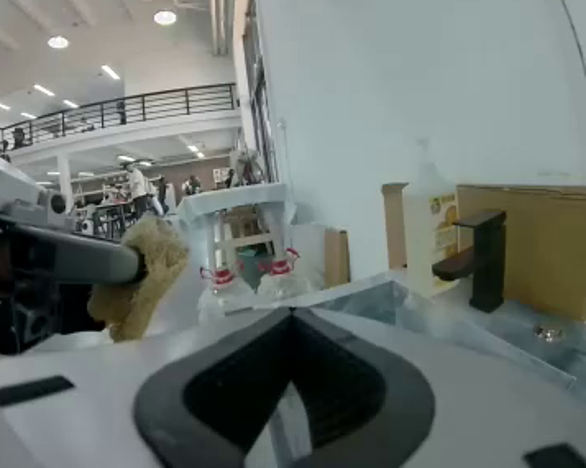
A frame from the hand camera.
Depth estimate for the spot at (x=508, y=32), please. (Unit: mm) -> ~269 millimeters
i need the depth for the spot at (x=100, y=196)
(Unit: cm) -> ~477.3 centimeters
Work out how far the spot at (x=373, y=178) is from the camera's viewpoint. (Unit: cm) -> ~86.4 centimeters
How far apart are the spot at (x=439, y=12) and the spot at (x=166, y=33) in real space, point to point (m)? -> ~6.035 meters
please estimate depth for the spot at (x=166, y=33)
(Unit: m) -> ~3.958 meters
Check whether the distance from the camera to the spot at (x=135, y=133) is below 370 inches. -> yes
